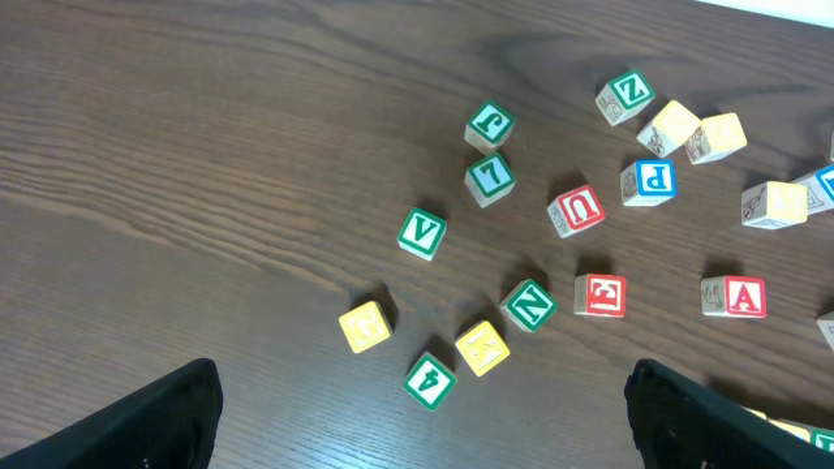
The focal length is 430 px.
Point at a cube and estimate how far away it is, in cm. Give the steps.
Location: (490, 180)
Edges: (471, 191), (509, 168)
Apparent size = sqrt((509 - 471)^2 + (191 - 168)^2) = 44 px
Real size ≈ 3.5 cm
Depth = focal length * real size / apparent size = 430 * 3.5 / 44 = 34.2 cm
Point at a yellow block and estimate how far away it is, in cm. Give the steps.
Location: (362, 323)
Edges: (345, 336), (384, 317)
Apparent size = sqrt((384 - 345)^2 + (336 - 317)^2) = 43 px
Real size ≈ 3.2 cm
Depth = focal length * real size / apparent size = 430 * 3.2 / 43 = 32.0 cm
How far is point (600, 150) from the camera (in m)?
0.37
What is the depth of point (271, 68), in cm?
39.8
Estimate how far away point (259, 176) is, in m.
0.38
